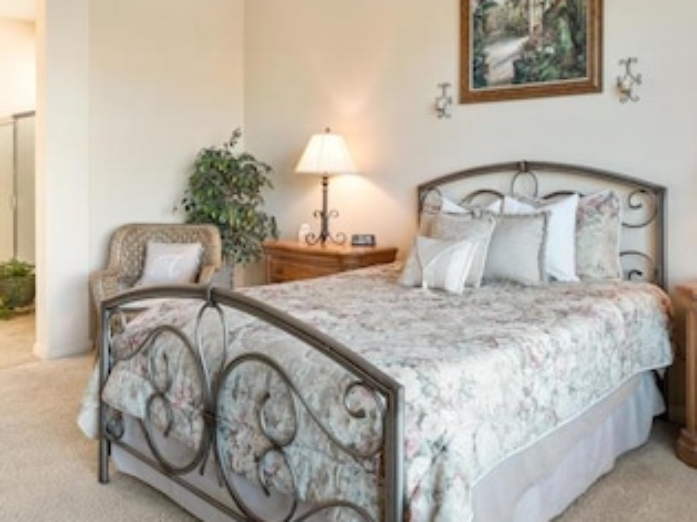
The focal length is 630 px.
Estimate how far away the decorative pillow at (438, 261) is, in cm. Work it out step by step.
Opposite edges: (403, 269), (471, 269)
True size: about 32.3 cm
Apparent size = 471 - 403 = 68 px
Distance = focal length * true size / apparent size = 630 * 32.3 / 68 = 299.2 cm
